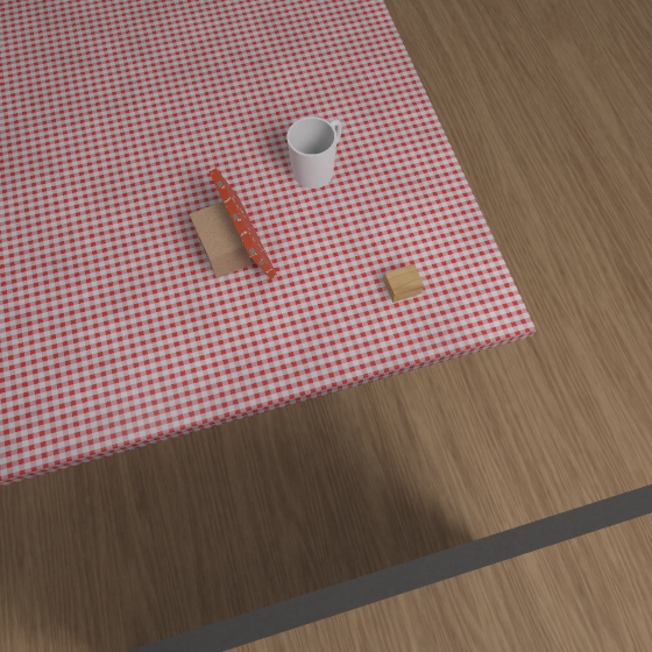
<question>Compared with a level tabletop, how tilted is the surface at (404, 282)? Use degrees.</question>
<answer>0</answer>
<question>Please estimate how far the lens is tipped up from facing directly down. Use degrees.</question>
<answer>23</answer>
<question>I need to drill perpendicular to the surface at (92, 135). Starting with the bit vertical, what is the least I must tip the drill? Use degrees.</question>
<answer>0</answer>
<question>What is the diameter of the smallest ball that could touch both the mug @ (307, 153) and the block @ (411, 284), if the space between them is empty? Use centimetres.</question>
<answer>19</answer>
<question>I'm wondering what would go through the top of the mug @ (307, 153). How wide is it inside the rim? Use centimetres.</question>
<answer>7</answer>
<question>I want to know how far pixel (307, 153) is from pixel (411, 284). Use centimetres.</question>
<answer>29</answer>
